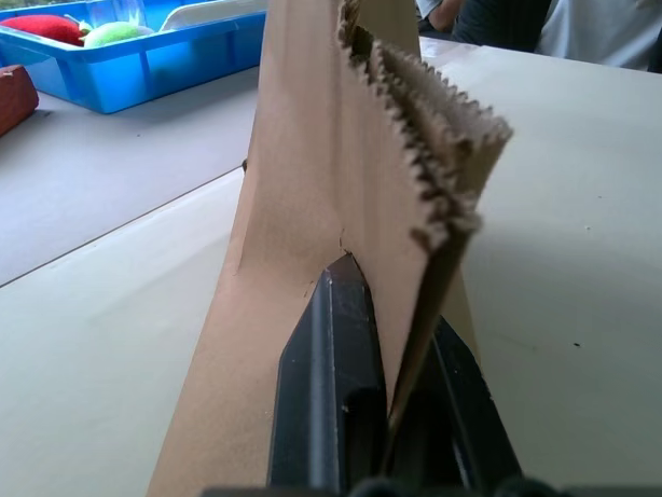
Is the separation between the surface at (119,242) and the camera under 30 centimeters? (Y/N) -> Y
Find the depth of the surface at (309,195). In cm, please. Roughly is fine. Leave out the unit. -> 12
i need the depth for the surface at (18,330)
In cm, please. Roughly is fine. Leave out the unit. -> 18
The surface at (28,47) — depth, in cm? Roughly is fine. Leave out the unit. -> 36
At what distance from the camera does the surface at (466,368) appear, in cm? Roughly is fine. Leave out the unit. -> 7
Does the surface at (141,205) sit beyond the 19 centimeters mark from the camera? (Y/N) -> Y
